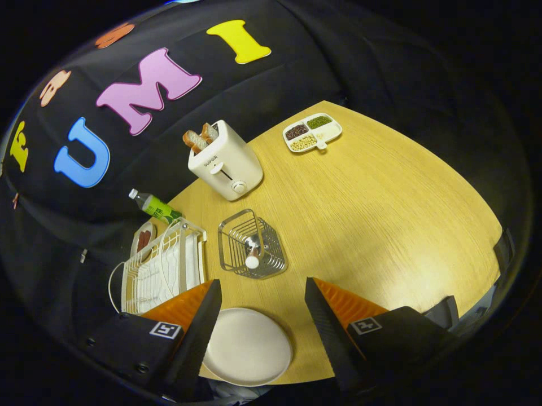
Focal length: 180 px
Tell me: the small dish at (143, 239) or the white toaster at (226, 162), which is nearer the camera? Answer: The white toaster.
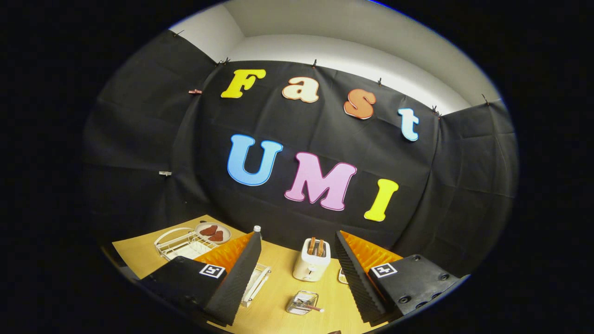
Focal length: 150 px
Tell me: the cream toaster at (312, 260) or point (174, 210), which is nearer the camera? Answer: The cream toaster at (312, 260).
